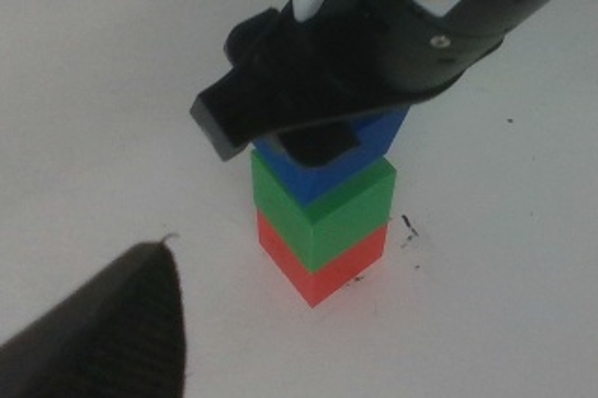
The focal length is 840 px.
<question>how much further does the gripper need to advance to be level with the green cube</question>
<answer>Around 25.1 cm</answer>
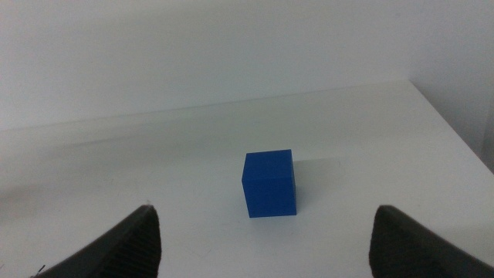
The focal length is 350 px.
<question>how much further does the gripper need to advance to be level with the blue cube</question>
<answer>Around 19.7 cm</answer>
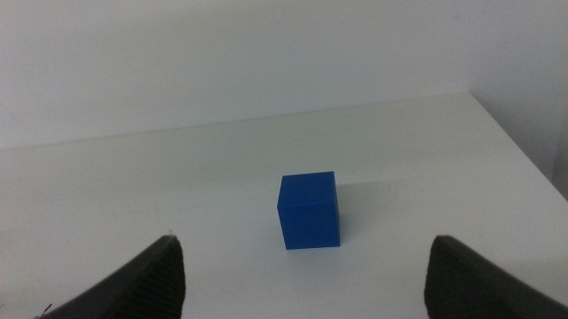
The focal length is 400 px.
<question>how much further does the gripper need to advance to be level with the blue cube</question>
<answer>Around 19.9 cm</answer>
